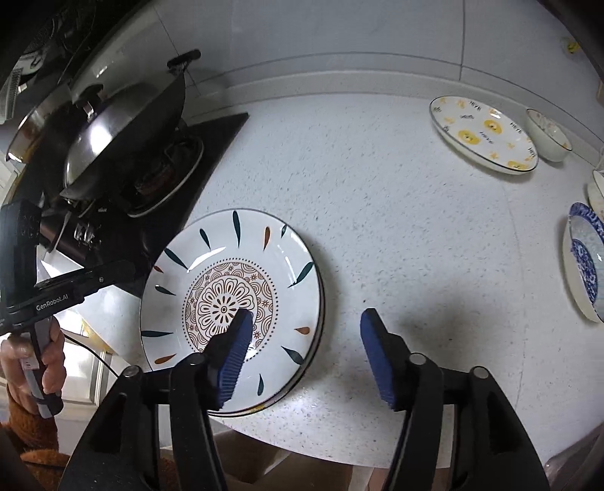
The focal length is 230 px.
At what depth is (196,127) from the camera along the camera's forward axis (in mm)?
428

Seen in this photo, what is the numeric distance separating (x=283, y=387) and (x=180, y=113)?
410mm

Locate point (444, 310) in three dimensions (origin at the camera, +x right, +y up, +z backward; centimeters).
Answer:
(12.6, -5.1, -17.6)

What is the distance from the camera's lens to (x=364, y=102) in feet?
1.13

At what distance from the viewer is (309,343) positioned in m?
0.17

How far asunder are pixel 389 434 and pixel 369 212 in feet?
0.71

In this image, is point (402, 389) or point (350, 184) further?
point (350, 184)

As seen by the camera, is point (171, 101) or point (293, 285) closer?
point (293, 285)

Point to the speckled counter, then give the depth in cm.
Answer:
(378, 212), 23.5 cm

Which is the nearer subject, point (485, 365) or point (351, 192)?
point (485, 365)

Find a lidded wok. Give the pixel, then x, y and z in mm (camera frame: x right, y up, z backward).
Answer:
(125, 128), at (-241, 169, -208)

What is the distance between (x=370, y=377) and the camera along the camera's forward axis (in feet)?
0.55

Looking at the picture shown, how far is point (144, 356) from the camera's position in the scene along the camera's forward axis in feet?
0.70

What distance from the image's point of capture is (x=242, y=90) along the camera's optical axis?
16.96 inches

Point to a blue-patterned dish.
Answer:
[585,272]

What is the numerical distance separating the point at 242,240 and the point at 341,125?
9.41 inches

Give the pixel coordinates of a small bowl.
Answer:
(547, 134)

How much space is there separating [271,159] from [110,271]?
0.25 metres

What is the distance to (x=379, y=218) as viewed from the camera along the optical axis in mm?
231

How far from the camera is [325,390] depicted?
0.17 m

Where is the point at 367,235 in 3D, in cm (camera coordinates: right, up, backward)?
(6.4, 1.9, -22.5)

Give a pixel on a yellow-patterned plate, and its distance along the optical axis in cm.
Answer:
[485,134], 26.3 cm
